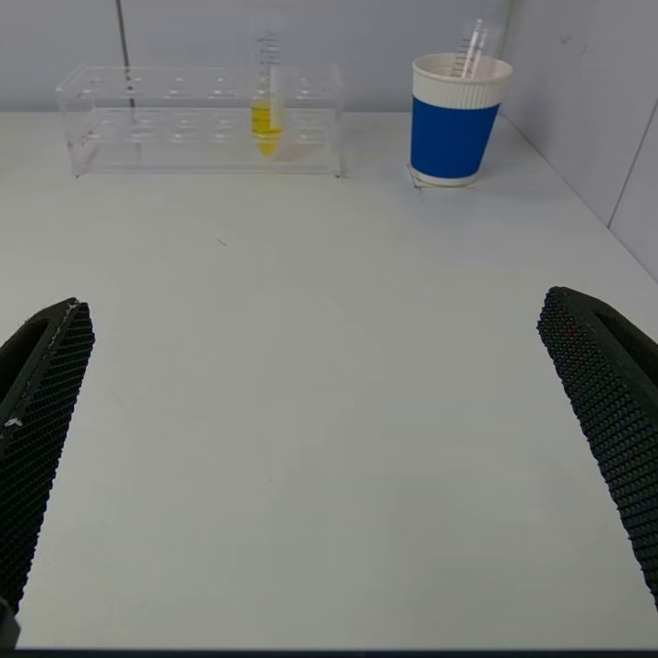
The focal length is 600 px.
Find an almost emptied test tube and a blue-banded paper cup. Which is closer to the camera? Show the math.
Almost emptied test tube: pixel (268, 126), depth ≈ 50.4 cm
Blue-banded paper cup: pixel (454, 101), depth ≈ 45.3 cm
Compare the depths: 45.3 < 50.4
Closer: blue-banded paper cup
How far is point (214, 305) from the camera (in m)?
0.371
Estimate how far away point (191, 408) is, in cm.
30.2
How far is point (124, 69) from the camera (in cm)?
64.4
